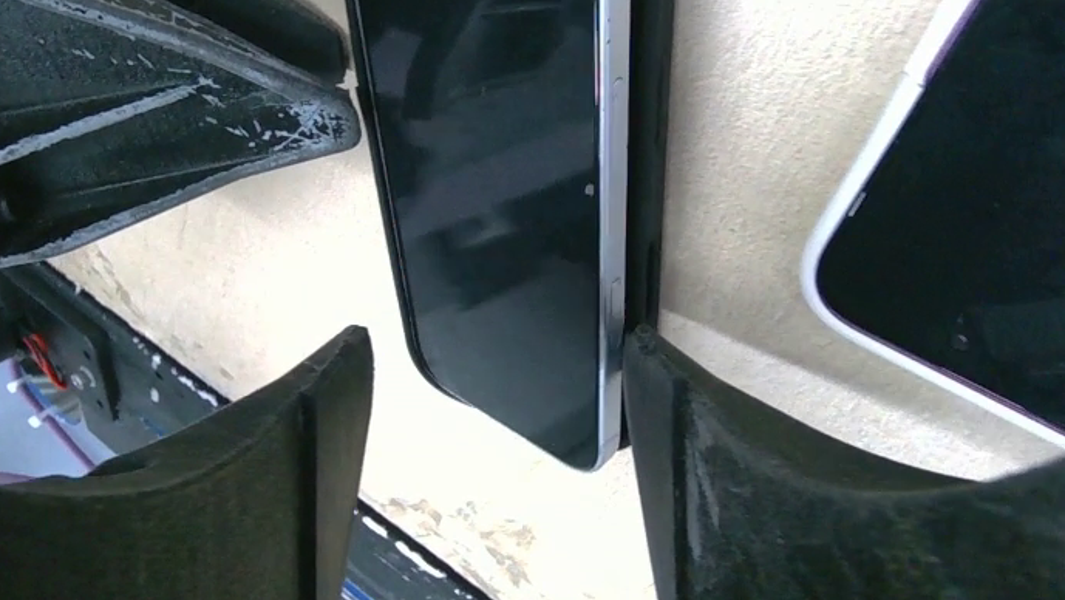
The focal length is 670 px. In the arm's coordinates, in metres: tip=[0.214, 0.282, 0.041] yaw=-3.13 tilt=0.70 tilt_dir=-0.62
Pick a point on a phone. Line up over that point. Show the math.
Phone: pixel (977, 259)
Going straight down, the gripper lands at: (533, 310)
Offset right in the picture ≈ 0.080 m
Offset up in the picture ≈ 0.035 m
Picture right, in the arm's axes = (cos(yaw), sin(yaw)) = (cos(-3.13), sin(-3.13)) = (-1.000, -0.012)
Picture up, in the arm's axes = (-sin(yaw), cos(yaw)) = (0.012, -1.000)
Move = offset right × picture right + offset up × picture up = 0.080 × (-1.000, -0.012) + 0.035 × (0.012, -1.000) = (-0.080, -0.036) m
Target = tip + move = (0.214, 0.282) + (-0.080, -0.036) = (0.134, 0.246) m
Distance to move = √((-0.080)² + (-0.036)²) = 0.088 m
Already lined up (within 0.02 m)? 0.088 ≥ 0.02, so no
